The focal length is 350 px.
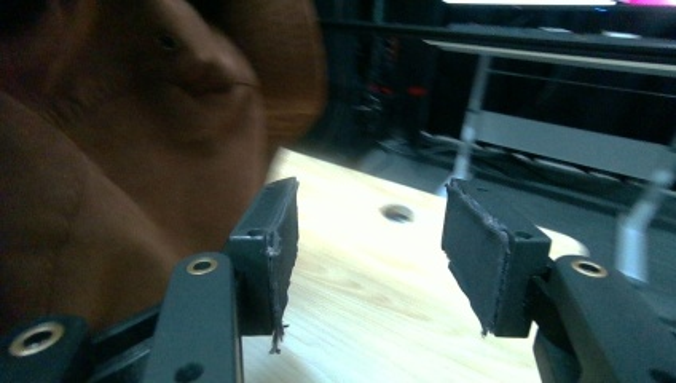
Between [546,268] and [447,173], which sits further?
[447,173]

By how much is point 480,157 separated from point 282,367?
199.0 cm

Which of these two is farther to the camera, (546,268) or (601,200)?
(601,200)

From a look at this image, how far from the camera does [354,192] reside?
596 millimetres

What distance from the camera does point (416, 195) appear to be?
23.17 inches

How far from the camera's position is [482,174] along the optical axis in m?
1.893

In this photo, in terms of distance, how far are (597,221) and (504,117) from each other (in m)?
0.613

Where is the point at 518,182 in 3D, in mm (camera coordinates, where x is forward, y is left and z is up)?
(1814, -954, 44)

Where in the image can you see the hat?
(120, 144)

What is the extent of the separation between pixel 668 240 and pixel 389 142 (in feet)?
4.627

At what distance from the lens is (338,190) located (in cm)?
59.9

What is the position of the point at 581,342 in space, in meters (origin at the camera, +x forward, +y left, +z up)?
(0.054, -0.038, -0.024)

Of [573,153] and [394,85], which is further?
[394,85]

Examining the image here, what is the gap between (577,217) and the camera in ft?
5.068

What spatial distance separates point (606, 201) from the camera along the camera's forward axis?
1.668 meters

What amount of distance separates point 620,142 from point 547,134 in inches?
10.35

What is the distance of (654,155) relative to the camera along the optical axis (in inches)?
53.36

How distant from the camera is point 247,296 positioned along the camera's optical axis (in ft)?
0.240
